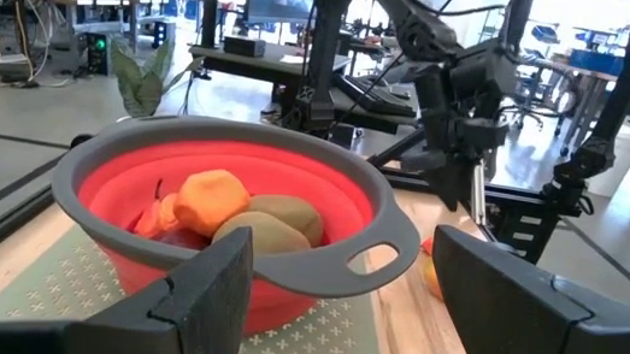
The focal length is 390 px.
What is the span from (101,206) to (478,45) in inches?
19.47

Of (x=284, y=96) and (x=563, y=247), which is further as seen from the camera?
(x=563, y=247)

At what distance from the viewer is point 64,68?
4383 mm

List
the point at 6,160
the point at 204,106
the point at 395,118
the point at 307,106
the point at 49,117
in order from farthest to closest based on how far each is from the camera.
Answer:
the point at 204,106
the point at 49,117
the point at 6,160
the point at 395,118
the point at 307,106

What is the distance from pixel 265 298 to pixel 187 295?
5.29 inches

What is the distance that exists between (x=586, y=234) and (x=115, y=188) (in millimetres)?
3318

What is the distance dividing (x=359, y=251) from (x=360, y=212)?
87mm

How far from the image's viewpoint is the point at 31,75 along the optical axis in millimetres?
3931

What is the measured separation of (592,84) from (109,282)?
180.31 inches

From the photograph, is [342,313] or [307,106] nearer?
[342,313]

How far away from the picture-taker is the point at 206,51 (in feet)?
4.20

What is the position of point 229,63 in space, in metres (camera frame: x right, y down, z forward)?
(-0.280, -0.373, 1.262)

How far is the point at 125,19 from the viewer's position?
206.46 inches

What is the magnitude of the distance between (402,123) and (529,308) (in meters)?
1.15

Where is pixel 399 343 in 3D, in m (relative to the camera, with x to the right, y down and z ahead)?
(0.096, 0.189, 0.447)

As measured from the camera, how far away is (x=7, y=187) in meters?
2.14

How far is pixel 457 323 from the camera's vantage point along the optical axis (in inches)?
3.69

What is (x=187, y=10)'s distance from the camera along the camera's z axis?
5.25 m

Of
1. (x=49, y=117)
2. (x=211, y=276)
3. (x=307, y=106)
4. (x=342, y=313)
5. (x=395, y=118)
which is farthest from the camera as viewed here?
(x=49, y=117)

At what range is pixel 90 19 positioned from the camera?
15.829ft

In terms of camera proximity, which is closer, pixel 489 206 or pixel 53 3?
pixel 489 206

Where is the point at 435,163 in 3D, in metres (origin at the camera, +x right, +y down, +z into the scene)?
(0.164, -0.019, 0.537)

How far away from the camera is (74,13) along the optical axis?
4.42 metres
